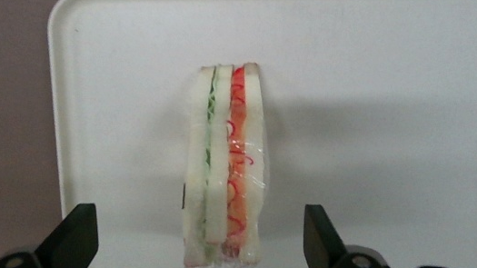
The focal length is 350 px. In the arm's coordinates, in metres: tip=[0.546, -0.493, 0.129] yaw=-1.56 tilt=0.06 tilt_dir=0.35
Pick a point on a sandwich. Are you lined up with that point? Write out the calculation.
Sandwich: pixel (224, 173)
Spot straight below the gripper: (210, 178)
Gap right in the picture ≈ 0.009 m
Gap up in the picture ≈ 0.001 m
Picture right, in the arm's axes = (cos(yaw), sin(yaw)) = (cos(-1.56), sin(-1.56)) = (0.011, -1.000)
Picture up, in the arm's axes = (-sin(yaw), cos(yaw)) = (1.000, 0.011)
Move = gap right * picture right + gap up * picture up = 0.009 * (0.011, -1.000) + 0.001 * (1.000, 0.011) = (0.001, -0.009) m
Target = tip + move = (0.546, -0.493) + (0.001, -0.009) = (0.547, -0.502) m
Length of the move = sqrt(0.001^2 + (-0.009)^2) = 0.009 m
Lined up (within 0.02 m)? 0.009 < 0.02, so yes
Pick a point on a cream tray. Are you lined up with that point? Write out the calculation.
Cream tray: pixel (372, 110)
Spot straight below the gripper: (210, 178)
Gap right in the picture ≈ 0.126 m
Gap up in the picture ≈ 0.027 m
Picture right, in the arm's axes = (cos(yaw), sin(yaw)) = (cos(-1.56), sin(-1.56)) = (0.011, -1.000)
Picture up, in the arm's axes = (-sin(yaw), cos(yaw)) = (1.000, 0.011)
Move = gap right * picture right + gap up * picture up = 0.126 * (0.011, -1.000) + 0.027 * (1.000, 0.011) = (0.028, -0.126) m
Target = tip + move = (0.546, -0.493) + (0.028, -0.126) = (0.574, -0.619) m
Length of the move = sqrt(0.028^2 + (-0.126)^2) = 0.129 m
Lined up (within 0.02 m)? 0.129 >= 0.02, so no
